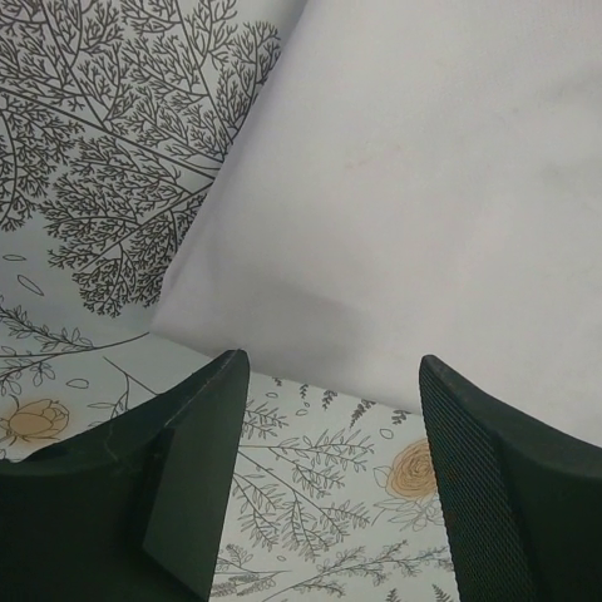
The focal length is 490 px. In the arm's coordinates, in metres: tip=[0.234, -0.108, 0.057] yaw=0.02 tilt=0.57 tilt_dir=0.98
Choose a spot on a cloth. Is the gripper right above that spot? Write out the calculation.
Cloth: at (492, 187)
Going straight down, the gripper lands at: (302, 325)
Gap right in the image ≈ 0.074 m
Gap up in the image ≈ 0.045 m
Image right, in the arm's axes = (cos(yaw), sin(yaw)) = (cos(0.02), sin(0.02)) = (1.000, 0.020)
Image up, in the arm's axes = (-sin(yaw), cos(yaw)) = (-0.020, 1.000)
Move = gap right × image right + gap up × image up = 0.074 × (1.000, 0.020) + 0.045 × (-0.020, 1.000) = (0.073, 0.046) m
New position = tip + move = (0.234, -0.108) + (0.073, 0.046) = (0.307, -0.062) m
Distance to move = √(0.073² + 0.046²) = 0.086 m
Lined up (within 0.02 m)? 0.086 ≥ 0.02, so no
